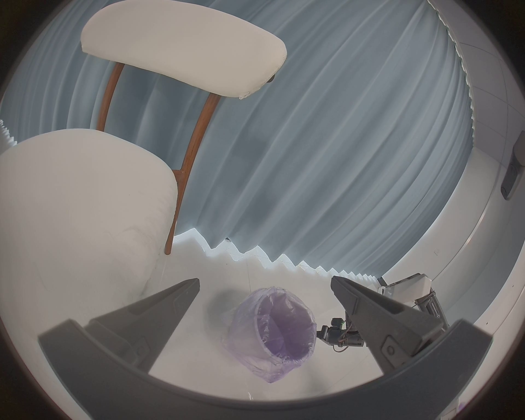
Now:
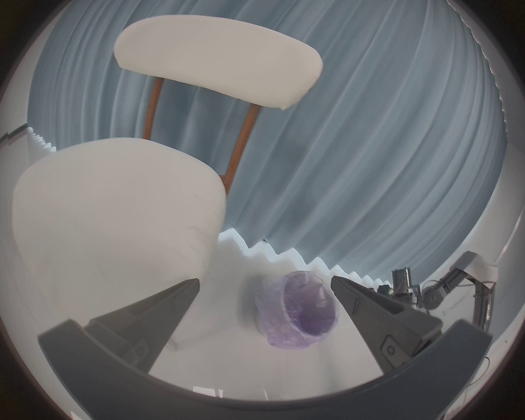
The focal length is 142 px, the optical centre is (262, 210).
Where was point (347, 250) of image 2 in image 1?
[311, 245]
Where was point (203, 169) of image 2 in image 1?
[154, 163]
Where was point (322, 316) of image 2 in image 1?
[290, 313]
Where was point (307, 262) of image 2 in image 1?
[272, 260]
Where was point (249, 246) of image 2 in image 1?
[212, 246]
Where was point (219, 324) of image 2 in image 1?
[186, 331]
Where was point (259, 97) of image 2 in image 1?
[217, 85]
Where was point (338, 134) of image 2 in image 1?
[301, 131]
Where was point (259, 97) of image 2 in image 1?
[218, 85]
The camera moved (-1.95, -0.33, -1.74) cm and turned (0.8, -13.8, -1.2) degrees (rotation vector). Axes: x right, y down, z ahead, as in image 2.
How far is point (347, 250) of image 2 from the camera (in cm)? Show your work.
In image 1: (311, 245)
Lens distortion: too large to triangulate
Estimated depth: about 75.8 cm
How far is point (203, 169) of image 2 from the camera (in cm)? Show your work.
In image 1: (154, 163)
Lens distortion: too large to triangulate
Estimated depth: about 29.3 cm
